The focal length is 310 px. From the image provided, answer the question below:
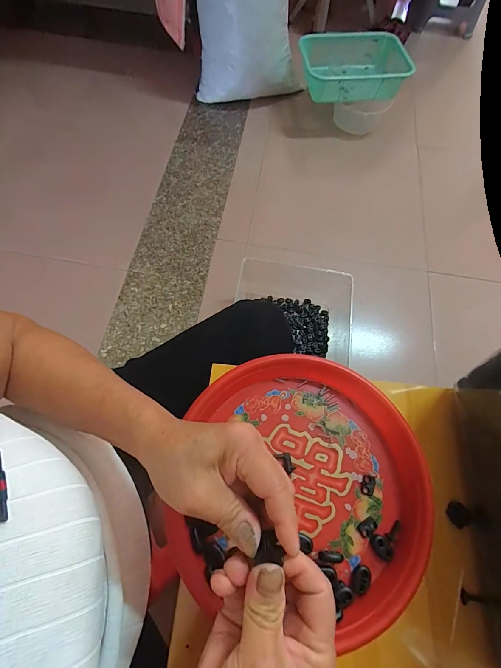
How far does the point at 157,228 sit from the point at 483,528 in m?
1.095

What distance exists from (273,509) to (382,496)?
16.7 centimetres

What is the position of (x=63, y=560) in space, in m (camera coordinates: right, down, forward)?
(-0.105, 0.128, 0.176)

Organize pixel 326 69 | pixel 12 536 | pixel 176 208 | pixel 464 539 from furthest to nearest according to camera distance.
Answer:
pixel 326 69, pixel 176 208, pixel 464 539, pixel 12 536

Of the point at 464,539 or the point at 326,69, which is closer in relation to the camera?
the point at 464,539

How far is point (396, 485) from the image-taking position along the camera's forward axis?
1.003 feet

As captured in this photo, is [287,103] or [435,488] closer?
[435,488]

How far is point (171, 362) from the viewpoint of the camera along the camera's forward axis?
454 millimetres

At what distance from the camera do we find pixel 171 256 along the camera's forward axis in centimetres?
102.6

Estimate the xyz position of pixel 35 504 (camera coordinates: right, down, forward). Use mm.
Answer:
(-121, 97, 177)

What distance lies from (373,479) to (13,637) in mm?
283

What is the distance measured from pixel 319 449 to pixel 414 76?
8.620 feet

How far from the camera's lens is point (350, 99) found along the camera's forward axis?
1.312 meters

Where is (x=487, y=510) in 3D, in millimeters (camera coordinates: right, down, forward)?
(223, 165, 293)

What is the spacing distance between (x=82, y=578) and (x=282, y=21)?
73.74 inches

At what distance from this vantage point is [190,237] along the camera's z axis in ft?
3.490

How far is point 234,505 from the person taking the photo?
0.200 m

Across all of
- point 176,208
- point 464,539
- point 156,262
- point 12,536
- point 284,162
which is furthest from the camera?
point 284,162

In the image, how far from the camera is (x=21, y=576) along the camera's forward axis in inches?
6.26

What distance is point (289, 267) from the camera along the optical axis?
2.855 ft

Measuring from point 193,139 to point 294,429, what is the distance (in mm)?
1366

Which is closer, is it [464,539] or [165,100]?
[464,539]

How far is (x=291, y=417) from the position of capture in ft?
1.077
